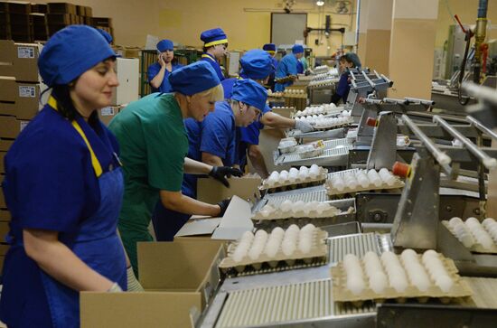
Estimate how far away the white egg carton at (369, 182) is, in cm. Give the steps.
Endpoints: (325, 186), (399, 177)
Actual span ≈ 33.6 cm
Span in pixels = √((399 − 325)² + (186 − 177)²) = 75 px
Focal length ≈ 590 px
Depth = focal length × actual span ÷ span in pixels = 590 × 33.6 ÷ 75 = 264.3 cm
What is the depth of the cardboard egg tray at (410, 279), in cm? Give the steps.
Endpoints: (332, 291), (468, 286)
Actual span ≈ 34.7 cm
Span in pixels = √((468 − 332)² + (291 − 286)²) = 136 px
Depth = focal length × actual span ÷ span in pixels = 590 × 34.7 ÷ 136 = 150.5 cm
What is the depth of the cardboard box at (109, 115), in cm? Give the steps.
Endpoints: (119, 106), (104, 123)
Actual span ≈ 19.8 cm
Span in pixels = √((119 − 104)² + (123 − 106)²) = 23 px
Depth = focal length × actual span ÷ span in pixels = 590 × 19.8 ÷ 23 = 507.9 cm
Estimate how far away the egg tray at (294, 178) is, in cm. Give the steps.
Endpoints: (261, 184), (327, 171)
Actual span ≈ 36.3 cm
Span in pixels = √((327 − 261)² + (184 − 171)²) = 67 px
Depth = focal length × actual span ÷ span in pixels = 590 × 36.3 ÷ 67 = 319.7 cm
